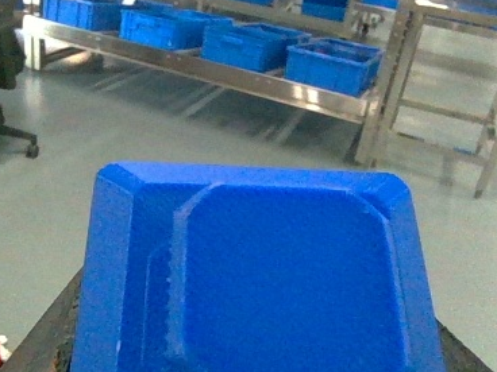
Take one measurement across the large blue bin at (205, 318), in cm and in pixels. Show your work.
True span ≈ 4.5 cm
Endpoints: (79, 318), (434, 318)
Apparent span = 434 − 79 = 355 px
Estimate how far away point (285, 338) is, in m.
0.063
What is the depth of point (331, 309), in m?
0.065
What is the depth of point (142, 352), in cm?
6.3
